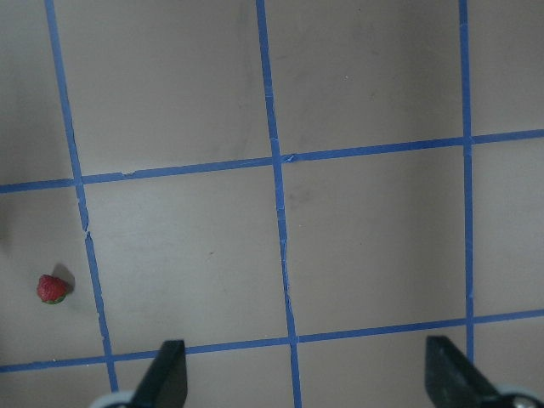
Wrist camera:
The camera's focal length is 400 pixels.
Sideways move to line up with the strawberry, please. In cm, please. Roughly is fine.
Left 28 centimeters.
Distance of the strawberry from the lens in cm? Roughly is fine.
Roughly 48 centimeters.
